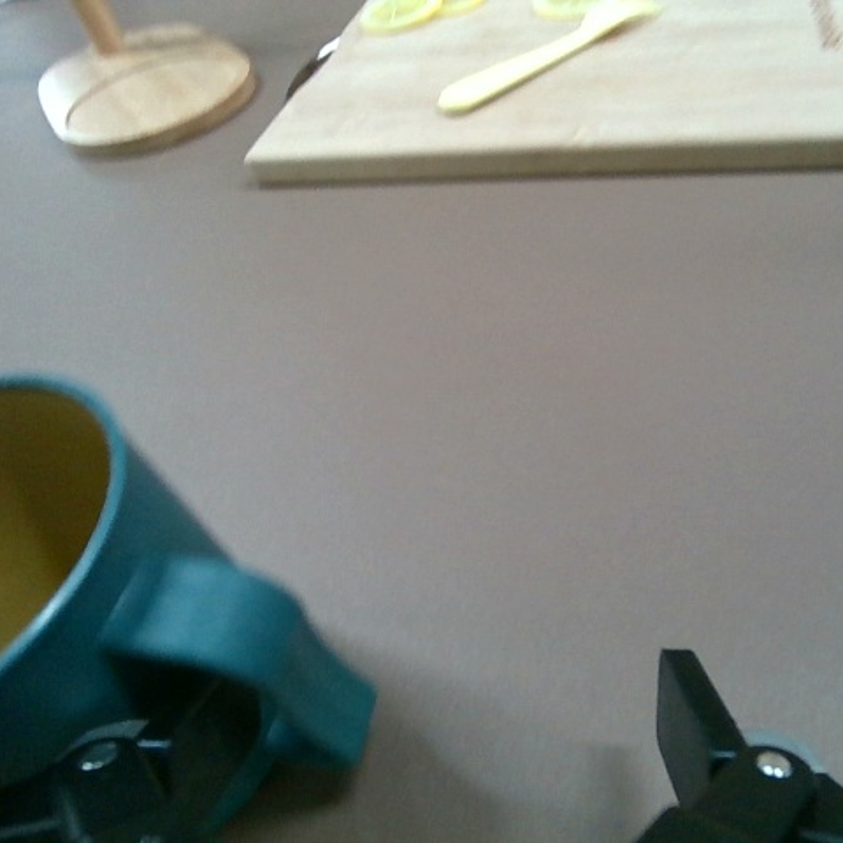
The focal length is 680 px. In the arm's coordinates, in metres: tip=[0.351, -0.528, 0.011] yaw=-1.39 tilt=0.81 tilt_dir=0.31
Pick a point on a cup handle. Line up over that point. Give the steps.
Cup handle: at (237, 654)
Spot straight below the gripper: (475, 714)
Offset right in the picture: about -0.025 m
Offset up in the picture: about -0.014 m, ignoring height (the point only appears above the landing spot because of the viewpoint)
Picture right, in the arm's axes = (cos(yaw), sin(yaw)) = (cos(-1.39), sin(-1.39)) = (0.180, -0.984)
Picture up, in the arm's axes = (-sin(yaw), cos(yaw)) = (0.984, 0.180)
Move = offset right * picture right + offset up * picture up = -0.025 * (0.180, -0.984) + (-0.014) * (0.984, 0.180) = (-0.018, 0.022) m
New position = tip + move = (0.351, -0.528) + (-0.018, 0.022) = (0.333, -0.506) m
Length of the move = sqrt((-0.018)^2 + 0.022^2) = 0.028 m
Lined up before moving (within 0.02 m)? 0.028 >= 0.02, so no
